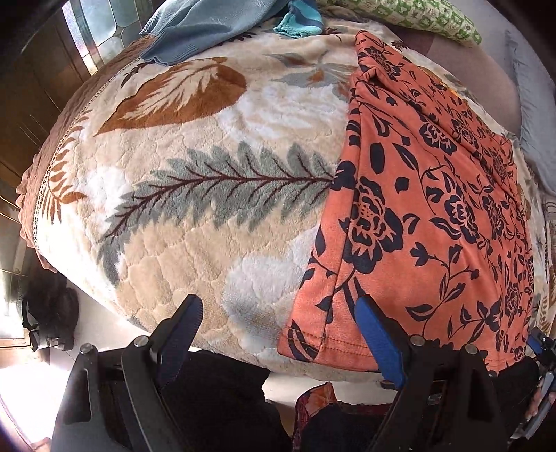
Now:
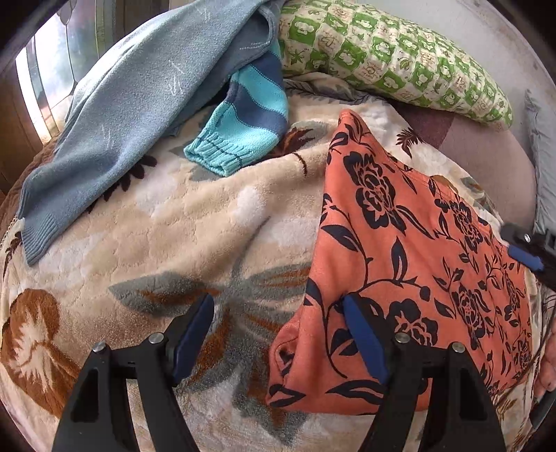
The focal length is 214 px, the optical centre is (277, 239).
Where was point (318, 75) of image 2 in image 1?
[336, 7]
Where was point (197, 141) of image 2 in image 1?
[280, 26]
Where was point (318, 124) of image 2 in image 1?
[341, 27]
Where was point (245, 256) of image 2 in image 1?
[321, 58]
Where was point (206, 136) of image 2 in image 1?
[283, 25]
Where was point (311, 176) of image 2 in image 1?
[343, 43]
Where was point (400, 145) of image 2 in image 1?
[393, 46]
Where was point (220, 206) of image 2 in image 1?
[304, 44]
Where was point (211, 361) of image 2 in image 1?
[318, 79]
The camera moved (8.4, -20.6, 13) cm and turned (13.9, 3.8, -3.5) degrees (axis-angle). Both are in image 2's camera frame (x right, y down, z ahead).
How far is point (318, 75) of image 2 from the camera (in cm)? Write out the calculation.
In image 1: (336, 7)
Lens distortion: too large to triangulate
Depth: about 25.1 cm
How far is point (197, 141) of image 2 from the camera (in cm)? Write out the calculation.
In image 1: (280, 26)
Lens distortion: too large to triangulate
Depth: about 17.7 cm
